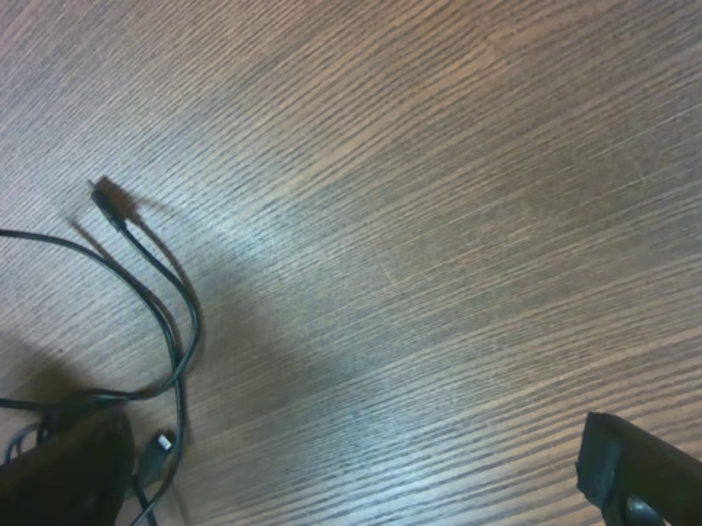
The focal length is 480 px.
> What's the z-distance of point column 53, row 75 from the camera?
Close to 22.5 centimeters.
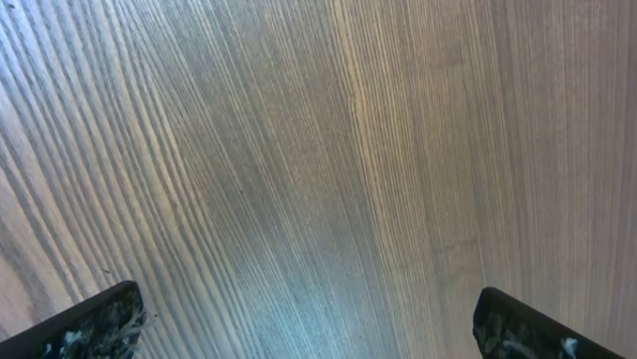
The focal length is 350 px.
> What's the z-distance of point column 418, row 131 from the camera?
Close to 27.9 centimeters.
